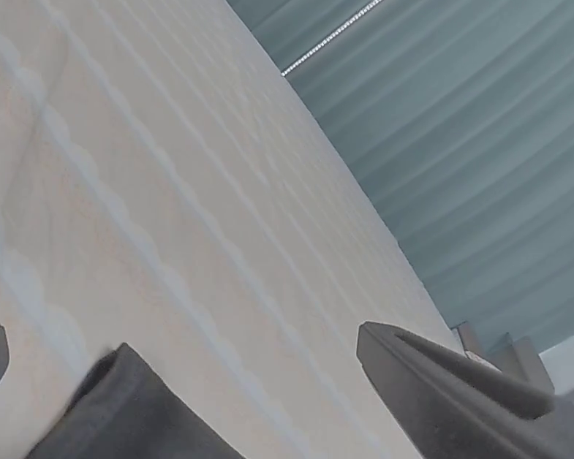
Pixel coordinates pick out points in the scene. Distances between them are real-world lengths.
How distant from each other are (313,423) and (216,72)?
440 millimetres

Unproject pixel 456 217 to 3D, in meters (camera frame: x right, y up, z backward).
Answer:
(0.658, 0.029, -1.487)

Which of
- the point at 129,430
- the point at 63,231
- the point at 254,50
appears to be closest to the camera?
the point at 129,430

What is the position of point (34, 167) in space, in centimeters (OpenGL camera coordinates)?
(-12.1, 2.7, -15.6)

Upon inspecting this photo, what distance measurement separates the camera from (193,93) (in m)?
0.381

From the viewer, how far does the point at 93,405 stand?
12.9cm

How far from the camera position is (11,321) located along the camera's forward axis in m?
0.119

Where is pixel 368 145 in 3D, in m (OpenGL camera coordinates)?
(0.305, 0.297, -1.396)

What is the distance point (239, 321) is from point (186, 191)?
10.0 centimetres

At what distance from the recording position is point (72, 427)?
11.8 cm

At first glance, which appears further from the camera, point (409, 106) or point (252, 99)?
point (409, 106)

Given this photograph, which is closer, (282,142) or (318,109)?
(282,142)

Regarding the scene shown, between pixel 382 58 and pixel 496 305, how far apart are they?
116.1 cm

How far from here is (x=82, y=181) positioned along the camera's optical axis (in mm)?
183

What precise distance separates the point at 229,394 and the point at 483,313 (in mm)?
1749

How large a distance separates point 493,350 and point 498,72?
1.233 meters

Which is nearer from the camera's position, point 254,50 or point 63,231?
point 63,231

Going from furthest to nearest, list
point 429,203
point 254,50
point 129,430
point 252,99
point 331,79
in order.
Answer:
point 429,203 → point 331,79 → point 254,50 → point 252,99 → point 129,430

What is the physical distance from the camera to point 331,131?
1385mm

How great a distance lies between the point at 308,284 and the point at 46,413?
0.301 metres

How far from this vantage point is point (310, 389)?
302 mm

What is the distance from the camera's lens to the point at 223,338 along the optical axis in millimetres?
235

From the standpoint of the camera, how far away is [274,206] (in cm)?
42.1
